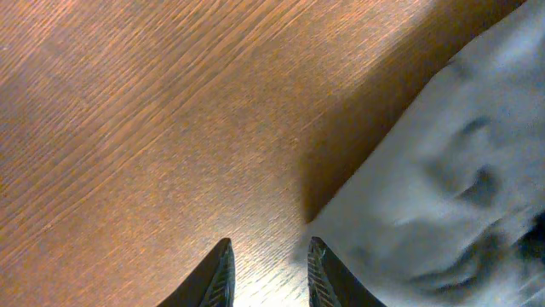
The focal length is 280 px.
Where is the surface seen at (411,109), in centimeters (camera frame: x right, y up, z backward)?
(9.4, 3.0, -18.7)

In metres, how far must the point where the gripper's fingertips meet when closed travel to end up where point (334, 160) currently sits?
0.12

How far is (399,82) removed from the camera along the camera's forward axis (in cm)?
18.6

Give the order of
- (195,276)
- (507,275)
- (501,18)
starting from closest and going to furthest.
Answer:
(195,276) → (501,18) → (507,275)

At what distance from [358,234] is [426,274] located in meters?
0.06

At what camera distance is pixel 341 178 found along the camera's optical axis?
0.20 m

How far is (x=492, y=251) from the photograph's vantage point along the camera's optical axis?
0.20 meters

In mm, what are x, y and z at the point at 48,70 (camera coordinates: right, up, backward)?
(-163, 61, -199)

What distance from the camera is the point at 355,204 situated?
201 millimetres

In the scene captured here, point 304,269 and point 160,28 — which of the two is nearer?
point 160,28

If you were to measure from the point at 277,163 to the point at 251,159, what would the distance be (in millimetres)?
19

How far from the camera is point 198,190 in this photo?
0.21 meters

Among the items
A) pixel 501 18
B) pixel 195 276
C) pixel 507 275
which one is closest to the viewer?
pixel 195 276

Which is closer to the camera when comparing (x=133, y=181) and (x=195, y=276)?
(x=195, y=276)

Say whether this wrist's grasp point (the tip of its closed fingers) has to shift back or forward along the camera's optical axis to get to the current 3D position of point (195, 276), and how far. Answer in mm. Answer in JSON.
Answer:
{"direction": "back", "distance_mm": 28}

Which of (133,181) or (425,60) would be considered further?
(133,181)

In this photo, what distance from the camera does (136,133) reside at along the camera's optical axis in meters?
0.20

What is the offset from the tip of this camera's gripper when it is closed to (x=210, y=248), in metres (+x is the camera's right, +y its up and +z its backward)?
(-0.048, -0.041, -0.123)

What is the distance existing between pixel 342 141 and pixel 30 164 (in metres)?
0.24

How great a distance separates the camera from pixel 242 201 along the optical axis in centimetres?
20.9

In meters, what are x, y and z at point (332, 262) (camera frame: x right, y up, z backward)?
(0.016, -0.029, -0.073)

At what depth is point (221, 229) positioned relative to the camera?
0.21m

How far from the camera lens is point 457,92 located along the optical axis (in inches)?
6.92

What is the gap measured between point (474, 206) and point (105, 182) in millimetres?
278

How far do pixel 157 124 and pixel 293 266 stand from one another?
150 mm

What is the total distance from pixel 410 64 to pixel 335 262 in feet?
0.52

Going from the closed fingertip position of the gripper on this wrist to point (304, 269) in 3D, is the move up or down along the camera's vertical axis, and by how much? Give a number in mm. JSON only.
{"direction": "down", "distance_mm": 57}
